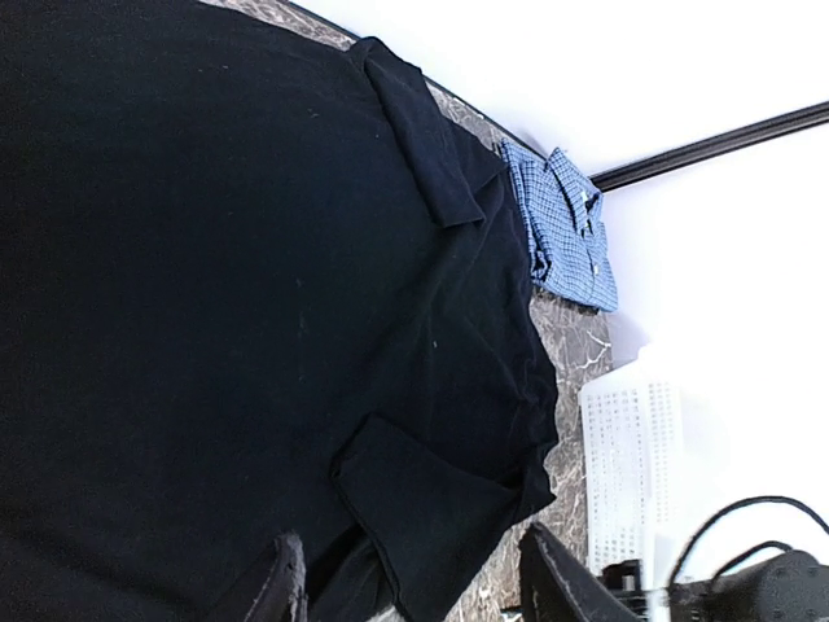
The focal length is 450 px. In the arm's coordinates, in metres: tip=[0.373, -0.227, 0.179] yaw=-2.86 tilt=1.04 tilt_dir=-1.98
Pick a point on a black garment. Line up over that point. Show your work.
Black garment: pixel (268, 336)
Where the gripper would land: (182, 486)
Offset right in the image ≈ 0.049 m
Offset up in the image ≈ 0.089 m
Image right, in the arm's axes = (cos(yaw), sin(yaw)) = (cos(-2.86), sin(-2.86)) = (-0.961, -0.278)
Image up, in the arm's axes = (-sin(yaw), cos(yaw)) = (0.278, -0.961)
Move = offset right · image right + offset up · image up = 0.049 · (-0.961, -0.278) + 0.089 · (0.278, -0.961) = (-0.022, -0.099) m
New position = tip + move = (0.373, -0.227) + (-0.022, -0.099) = (0.351, -0.326) m
Distance to move = √((-0.022)² + (-0.099)²) = 0.101 m
Lined up to begin with (within 0.02 m)? 0.101 ≥ 0.02, so no
